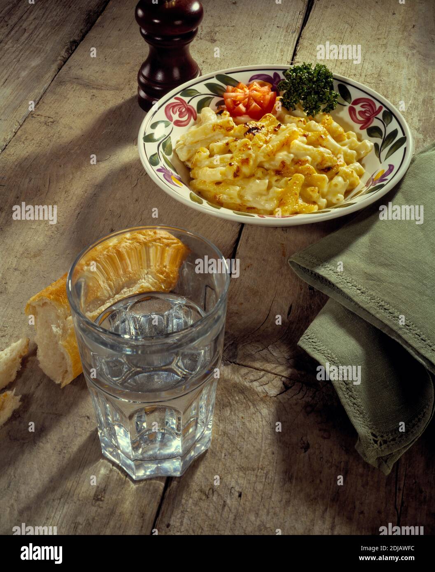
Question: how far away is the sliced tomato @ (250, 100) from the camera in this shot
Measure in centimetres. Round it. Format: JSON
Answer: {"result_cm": 77}

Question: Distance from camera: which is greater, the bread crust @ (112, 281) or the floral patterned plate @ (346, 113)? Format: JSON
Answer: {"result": "floral patterned plate"}

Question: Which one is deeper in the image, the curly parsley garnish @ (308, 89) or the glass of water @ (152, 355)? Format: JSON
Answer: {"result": "curly parsley garnish"}

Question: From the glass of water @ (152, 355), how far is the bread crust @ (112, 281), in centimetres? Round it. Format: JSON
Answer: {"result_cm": 8}

